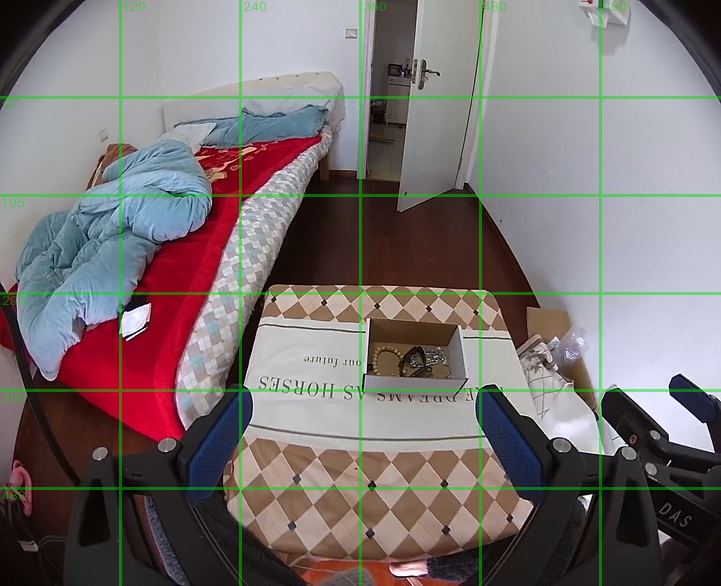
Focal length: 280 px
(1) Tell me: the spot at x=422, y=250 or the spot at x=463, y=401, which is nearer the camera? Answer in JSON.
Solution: {"value": "spot at x=463, y=401"}
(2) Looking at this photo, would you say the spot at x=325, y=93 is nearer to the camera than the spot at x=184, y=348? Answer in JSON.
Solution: {"value": false}
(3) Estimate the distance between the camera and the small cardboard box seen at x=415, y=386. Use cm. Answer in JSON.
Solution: {"value_cm": 45.8}
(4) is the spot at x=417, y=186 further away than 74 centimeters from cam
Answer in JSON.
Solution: {"value": true}
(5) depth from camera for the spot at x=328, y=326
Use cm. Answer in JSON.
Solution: {"value_cm": 58.8}
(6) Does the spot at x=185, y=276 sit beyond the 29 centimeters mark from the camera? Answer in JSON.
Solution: {"value": true}
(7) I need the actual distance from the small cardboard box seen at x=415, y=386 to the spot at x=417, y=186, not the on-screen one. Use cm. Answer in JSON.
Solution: {"value_cm": 169.4}
